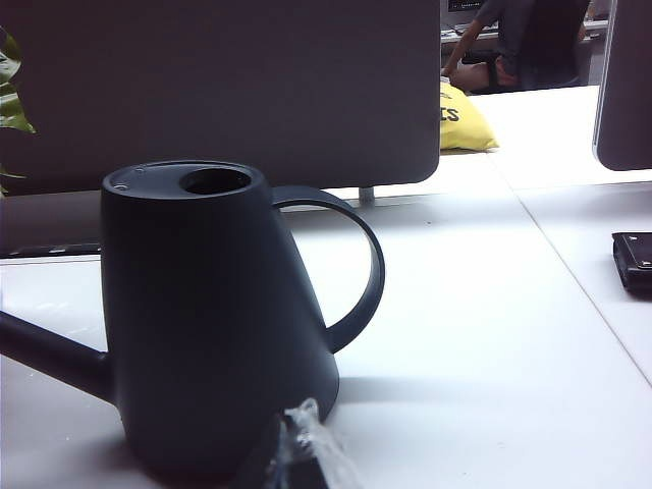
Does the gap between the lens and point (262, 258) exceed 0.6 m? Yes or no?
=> no
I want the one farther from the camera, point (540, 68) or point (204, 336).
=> point (540, 68)
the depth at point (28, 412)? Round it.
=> 0.35 m
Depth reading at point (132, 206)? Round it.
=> 0.23 m
